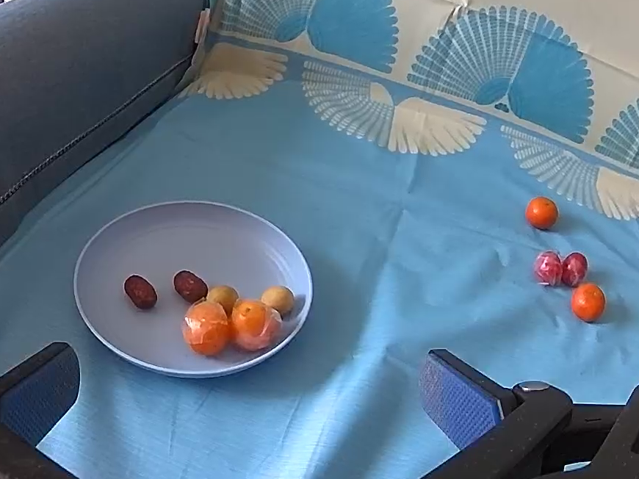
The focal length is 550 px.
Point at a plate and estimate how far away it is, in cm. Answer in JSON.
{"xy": [219, 242], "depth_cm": 50.9}
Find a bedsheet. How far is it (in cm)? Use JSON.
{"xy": [403, 216], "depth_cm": 57.5}
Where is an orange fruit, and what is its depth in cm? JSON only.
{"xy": [587, 302], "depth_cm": 45.7}
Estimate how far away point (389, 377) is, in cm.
40.7
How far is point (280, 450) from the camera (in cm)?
36.2
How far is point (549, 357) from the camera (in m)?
0.432
